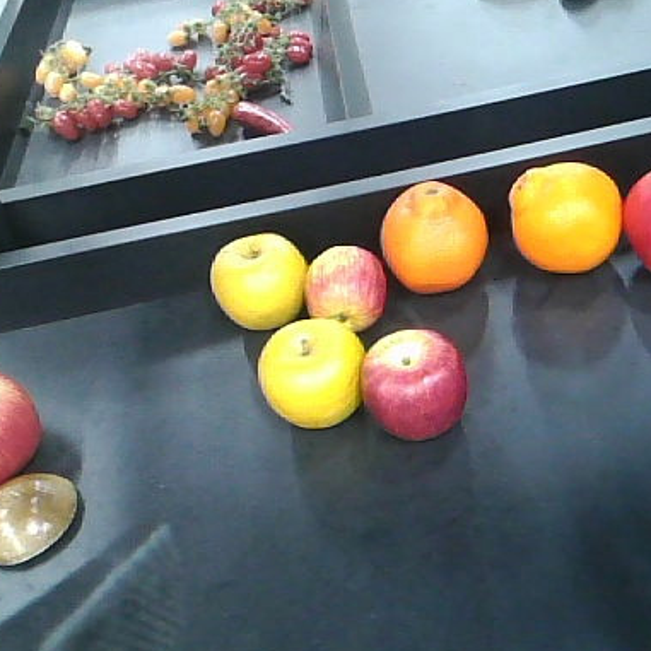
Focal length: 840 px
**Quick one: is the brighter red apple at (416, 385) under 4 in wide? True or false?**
true

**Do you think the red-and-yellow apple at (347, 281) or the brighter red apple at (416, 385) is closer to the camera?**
brighter red apple

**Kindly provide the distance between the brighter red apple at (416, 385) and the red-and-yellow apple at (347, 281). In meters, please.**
0.137

